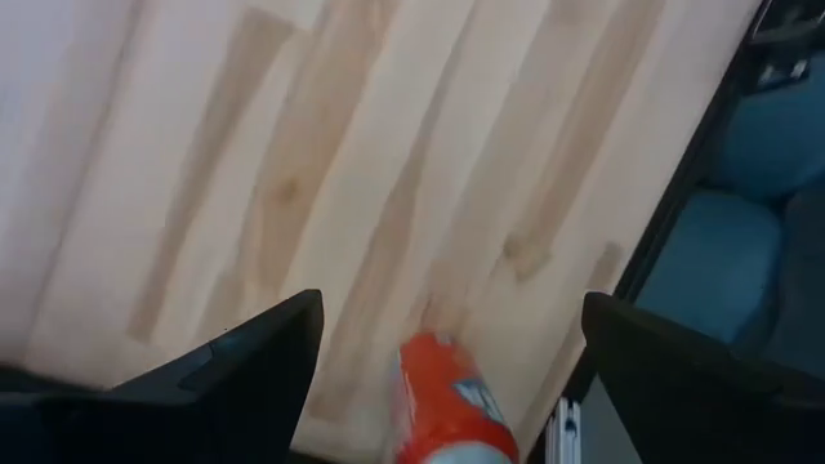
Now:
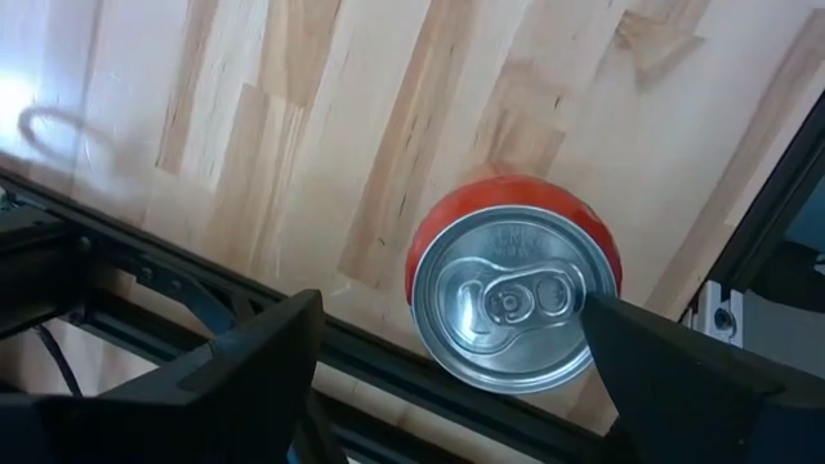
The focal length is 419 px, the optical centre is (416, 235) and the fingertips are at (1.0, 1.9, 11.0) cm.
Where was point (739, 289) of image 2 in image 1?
[579, 400]
